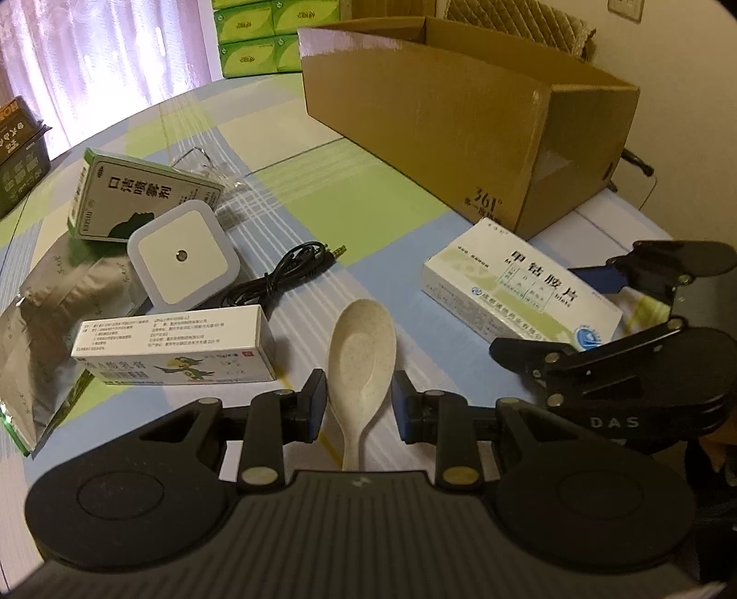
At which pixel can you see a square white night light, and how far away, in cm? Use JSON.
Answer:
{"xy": [184, 254], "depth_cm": 19.9}

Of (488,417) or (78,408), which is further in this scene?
(78,408)

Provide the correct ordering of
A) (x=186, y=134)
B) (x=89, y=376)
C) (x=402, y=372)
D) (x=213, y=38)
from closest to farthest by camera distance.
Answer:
(x=402, y=372) → (x=89, y=376) → (x=186, y=134) → (x=213, y=38)

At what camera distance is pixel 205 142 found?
0.385m

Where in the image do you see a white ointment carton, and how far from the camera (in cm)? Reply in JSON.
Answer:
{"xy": [180, 346], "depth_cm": 15.4}

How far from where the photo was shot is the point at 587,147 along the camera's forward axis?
0.692ft

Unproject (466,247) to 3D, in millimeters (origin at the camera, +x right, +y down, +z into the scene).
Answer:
(67, -30, 210)

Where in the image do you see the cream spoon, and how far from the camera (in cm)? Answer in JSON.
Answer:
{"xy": [362, 341], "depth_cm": 16.9}

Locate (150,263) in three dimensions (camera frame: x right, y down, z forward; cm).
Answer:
(-13.4, -1.9, 18.9)

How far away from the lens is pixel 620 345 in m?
0.116

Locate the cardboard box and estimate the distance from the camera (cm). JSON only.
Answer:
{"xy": [461, 120], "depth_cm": 21.3}

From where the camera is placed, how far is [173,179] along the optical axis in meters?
0.205

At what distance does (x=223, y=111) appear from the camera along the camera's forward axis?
455mm

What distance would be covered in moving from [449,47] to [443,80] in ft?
0.950

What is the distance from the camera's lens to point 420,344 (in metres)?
0.197

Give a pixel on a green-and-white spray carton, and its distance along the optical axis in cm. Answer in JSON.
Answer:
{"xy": [143, 194], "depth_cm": 19.0}

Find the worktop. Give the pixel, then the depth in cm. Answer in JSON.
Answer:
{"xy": [295, 152], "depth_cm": 35.1}

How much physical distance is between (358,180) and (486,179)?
5.00 inches

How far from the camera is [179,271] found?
19.6cm

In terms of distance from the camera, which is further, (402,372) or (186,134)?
(186,134)

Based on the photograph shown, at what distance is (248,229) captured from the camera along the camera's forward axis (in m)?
0.270

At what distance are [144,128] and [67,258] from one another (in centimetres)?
42.7

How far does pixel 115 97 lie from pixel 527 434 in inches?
65.01
